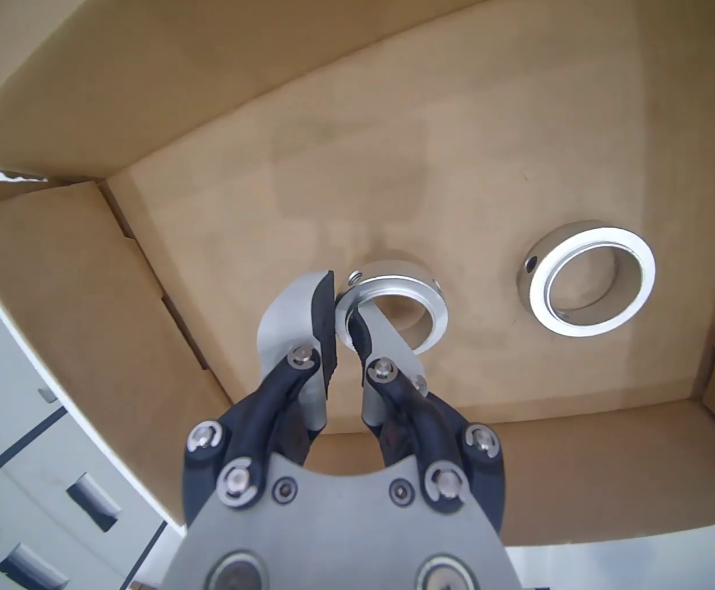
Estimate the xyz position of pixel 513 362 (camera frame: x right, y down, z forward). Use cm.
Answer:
(8.3, 3.6, 14.9)

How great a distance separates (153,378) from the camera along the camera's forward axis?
0.512ft

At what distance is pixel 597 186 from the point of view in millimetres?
112

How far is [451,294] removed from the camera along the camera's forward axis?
139 mm

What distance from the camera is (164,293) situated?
168 mm

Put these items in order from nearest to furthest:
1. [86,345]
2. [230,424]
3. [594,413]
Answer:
[230,424] < [86,345] < [594,413]

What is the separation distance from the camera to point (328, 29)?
0.10 meters

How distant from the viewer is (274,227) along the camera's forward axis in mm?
141

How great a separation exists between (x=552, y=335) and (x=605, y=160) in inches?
3.17

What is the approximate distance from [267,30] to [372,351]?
0.12 metres

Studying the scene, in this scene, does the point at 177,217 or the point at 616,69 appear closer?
the point at 616,69

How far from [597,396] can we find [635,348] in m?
0.03

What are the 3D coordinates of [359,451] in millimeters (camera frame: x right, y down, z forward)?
(2, 104, 179)

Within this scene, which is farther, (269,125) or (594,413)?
(594,413)

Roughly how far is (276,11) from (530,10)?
0.09 metres

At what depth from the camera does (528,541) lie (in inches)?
4.70

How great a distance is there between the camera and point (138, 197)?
14.5 cm

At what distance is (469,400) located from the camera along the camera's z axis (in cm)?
16.4

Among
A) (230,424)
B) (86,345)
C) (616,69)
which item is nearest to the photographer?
(230,424)

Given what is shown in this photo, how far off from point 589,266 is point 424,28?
120 mm

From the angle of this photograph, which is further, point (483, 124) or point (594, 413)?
point (594, 413)

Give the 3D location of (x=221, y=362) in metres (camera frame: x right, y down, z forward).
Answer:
(-0.094, 0.047, 0.184)

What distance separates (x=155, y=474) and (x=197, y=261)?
0.12 meters
